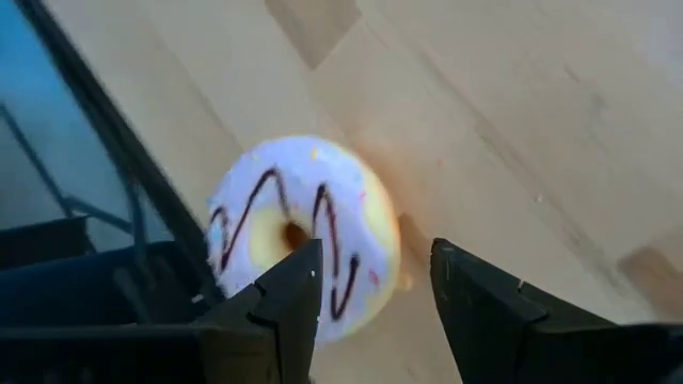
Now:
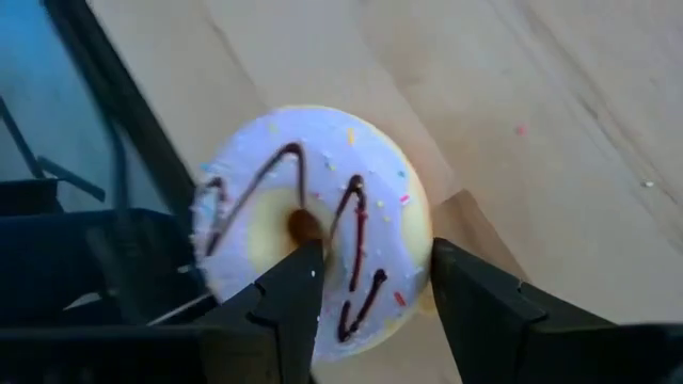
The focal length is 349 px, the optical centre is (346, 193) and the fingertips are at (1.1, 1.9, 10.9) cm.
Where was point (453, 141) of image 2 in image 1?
[391, 174]
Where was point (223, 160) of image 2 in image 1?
[221, 192]
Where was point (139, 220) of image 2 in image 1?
[153, 257]
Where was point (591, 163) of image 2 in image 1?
[496, 185]
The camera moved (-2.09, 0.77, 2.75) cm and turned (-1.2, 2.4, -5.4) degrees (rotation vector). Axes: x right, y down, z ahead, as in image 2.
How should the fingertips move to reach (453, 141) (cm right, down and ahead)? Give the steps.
Same point in image 1: (391, 174)
Lens distortion: small
Corrected for the turn = (391, 174) rotated by (1.2, -2.4, 5.4) degrees = (378, 170)
Shift in x = 378 − 453 = -75 px
Pixels from centre = 378 − 346 = 32 px
Depth = (focal length × move right − pixels from centre × move ahead) ÷ shift = (349 × (-2.09) − 32 × 2.75) ÷ (-75) = (-729.41 − 88) ÷ (-75) = -817.41 ÷ (-75) = 10.9 cm
Right of the camera = (x − centre x) × depth ÷ focal length = (453 − 346) × 10.9 ÷ 349 = 3.3 cm
Down from the camera = (y − centre y) × depth ÷ focal length = (141 − 193) × 10.9 ÷ 349 = -1.6 cm
Offset = (right, down, depth) − fingertips = (3.3, -1.6, 10.9) − (1.1, 1.9, 10.9) = (2.2, -3.5, 0.0) cm
Between the fingers? no
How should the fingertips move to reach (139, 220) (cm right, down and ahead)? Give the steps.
Same point in image 1: (153, 257)
Lens distortion: small
Corrected for the turn = (153, 257) rotated by (1.2, -2.4, 5.4) degrees = (129, 231)
Shift in y = 231 − 220 = 11 px
Pixels from centre = 231 − 193 = 38 px
Depth = (focal length × move down − pixels from centre × move ahead) ÷ shift = (349 × 0.77 − 38 × 2.75) ÷ 11 = (268.73 − 104.5) ÷ 11 = 164.23 ÷ 11 = 14.9 cm
Right of the camera = (x − centre x) × depth ÷ focal length = (139 − 346) × 14.9 ÷ 349 = -8.8 cm
Down from the camera = (y − centre y) × depth ÷ focal length = (220 − 193) × 14.9 ÷ 349 = 1.2 cm
Offset = (right, down, depth) − fingertips = (-8.8, 1.2, 14.9) − (1.1, 1.9, 10.9) = (-9.9, -0.7, 4.0) cm
Between the fingers? no
